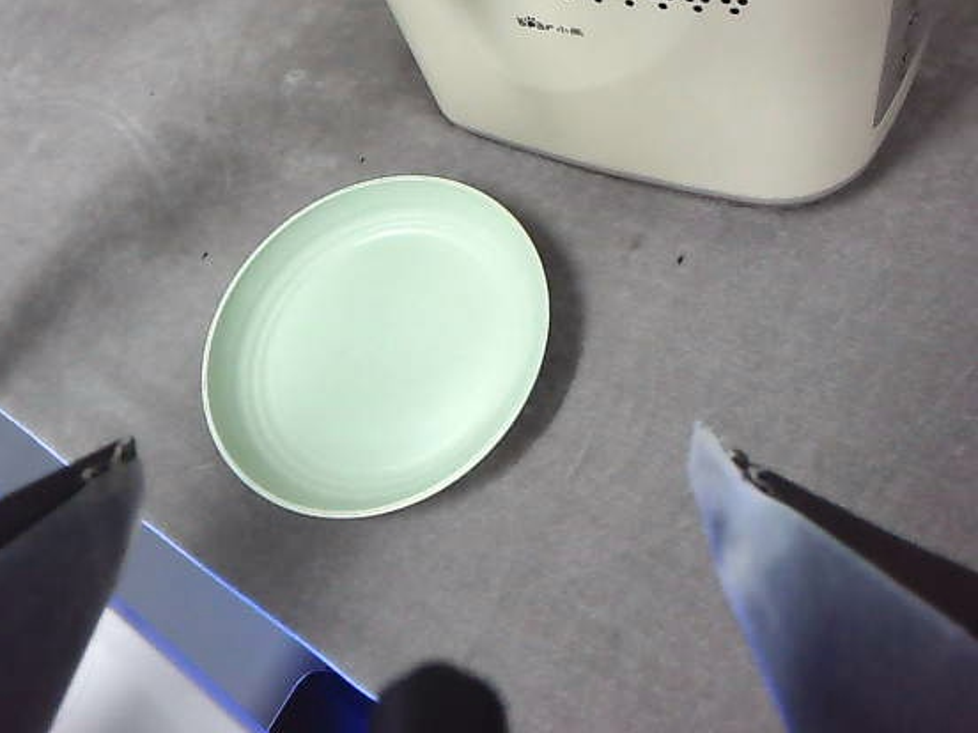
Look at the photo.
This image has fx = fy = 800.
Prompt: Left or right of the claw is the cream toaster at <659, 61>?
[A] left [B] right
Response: B

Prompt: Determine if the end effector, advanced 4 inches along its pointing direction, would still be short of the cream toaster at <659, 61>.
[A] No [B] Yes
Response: B

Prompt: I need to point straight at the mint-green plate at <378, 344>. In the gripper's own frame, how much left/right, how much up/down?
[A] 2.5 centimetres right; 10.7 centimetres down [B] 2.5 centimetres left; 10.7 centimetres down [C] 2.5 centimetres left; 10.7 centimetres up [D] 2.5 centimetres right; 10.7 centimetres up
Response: B

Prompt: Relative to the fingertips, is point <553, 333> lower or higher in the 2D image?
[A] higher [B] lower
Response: A

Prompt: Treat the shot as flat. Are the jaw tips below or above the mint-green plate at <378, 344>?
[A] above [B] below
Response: B

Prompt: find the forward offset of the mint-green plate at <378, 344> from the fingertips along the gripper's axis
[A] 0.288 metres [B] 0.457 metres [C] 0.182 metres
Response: A

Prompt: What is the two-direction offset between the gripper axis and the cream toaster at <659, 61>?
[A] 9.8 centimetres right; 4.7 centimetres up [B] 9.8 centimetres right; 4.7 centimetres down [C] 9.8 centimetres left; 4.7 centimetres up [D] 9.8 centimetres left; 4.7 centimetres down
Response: A

